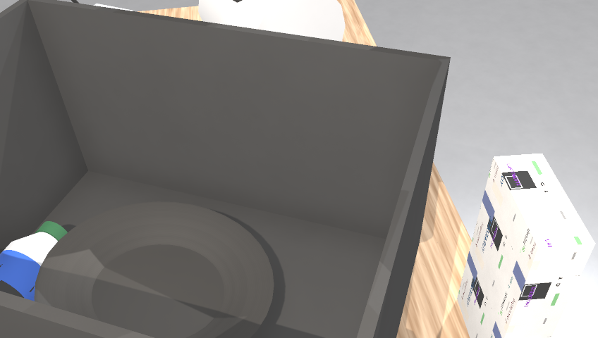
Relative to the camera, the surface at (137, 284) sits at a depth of 52.6 centimeters.
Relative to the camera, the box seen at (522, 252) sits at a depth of 39.3 centimeters.
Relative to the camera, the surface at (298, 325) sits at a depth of 53.2 centimeters.
